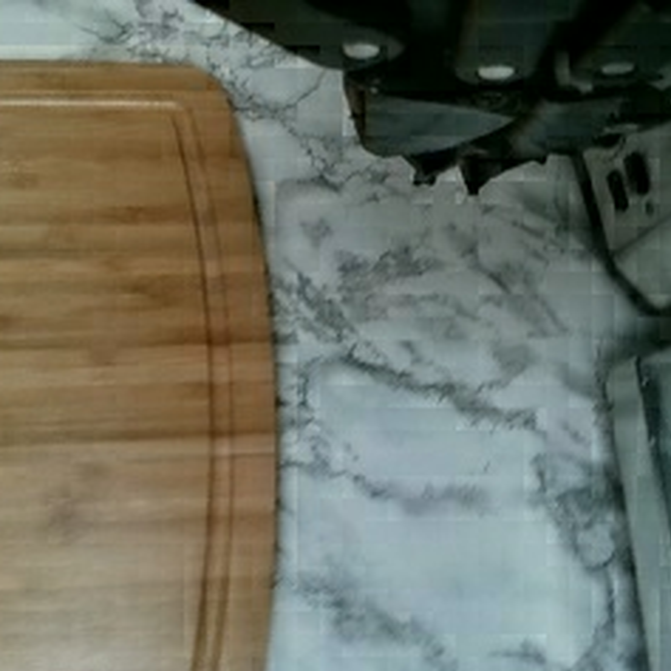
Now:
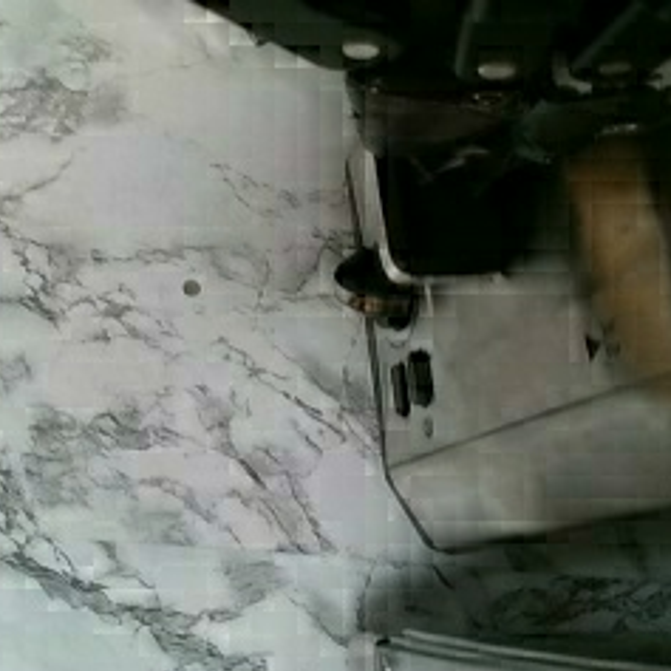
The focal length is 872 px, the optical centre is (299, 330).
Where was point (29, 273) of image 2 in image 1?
[314, 159]
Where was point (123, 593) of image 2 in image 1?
[426, 375]
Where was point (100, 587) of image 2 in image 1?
[409, 373]
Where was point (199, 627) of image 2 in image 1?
[483, 393]
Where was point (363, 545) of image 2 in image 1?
[590, 326]
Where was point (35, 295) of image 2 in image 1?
[321, 175]
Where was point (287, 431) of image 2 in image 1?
[519, 250]
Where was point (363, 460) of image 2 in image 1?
[581, 262]
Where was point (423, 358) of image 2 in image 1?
[636, 158]
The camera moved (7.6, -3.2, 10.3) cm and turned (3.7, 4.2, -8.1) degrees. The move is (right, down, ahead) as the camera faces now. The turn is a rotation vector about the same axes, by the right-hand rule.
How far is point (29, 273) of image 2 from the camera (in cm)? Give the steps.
Match in image 1: (314, 159)
Lens distortion: small
With the camera's turn undone = (314, 159) rotated by (-3.7, -4.2, 8.1) degrees = (270, 216)
Shift in x = 270 - 29 = 241 px
Pixels from centre = 270 - 299 = -29 px
Depth = (focal length * move right - pixels from centre * move ahead) / shift = (872 * 7.6 - (-29) * 10.3) / 241 = (6627.2 - (-298.7)) / 241 = 6925.9 / 241 = 28.7 cm
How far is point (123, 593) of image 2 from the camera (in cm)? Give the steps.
Match in image 1: (426, 375)
Lens distortion: small
With the camera's turn undone = (426, 375) rotated by (-3.7, -4.2, 8.1) degrees = (351, 444)
Shift in x = 351 - 123 = 228 px
Pixels from centre = 351 - 299 = 52 px
Depth = (focal length * move right - pixels from centre * move ahead) / shift = (872 * 7.6 - 52 * 10.3) / 228 = (6627.2 - 535.6) / 228 = 6091.6 / 228 = 26.7 cm
